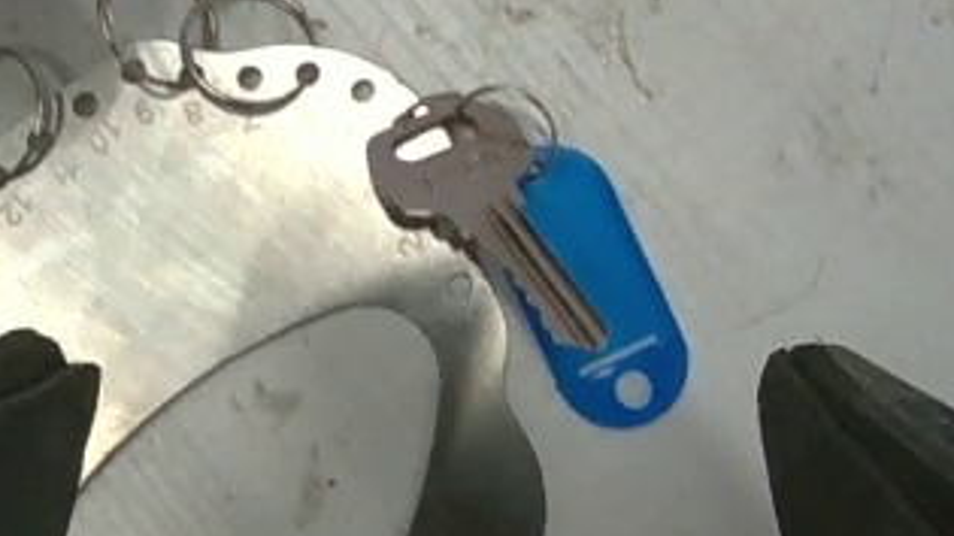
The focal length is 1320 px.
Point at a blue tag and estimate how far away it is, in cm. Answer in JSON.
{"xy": [619, 383], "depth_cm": 21.6}
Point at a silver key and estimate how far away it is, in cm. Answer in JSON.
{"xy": [449, 192], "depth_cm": 22.0}
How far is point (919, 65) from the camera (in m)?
0.22
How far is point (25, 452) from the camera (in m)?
0.13
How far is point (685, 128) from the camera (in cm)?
22.1
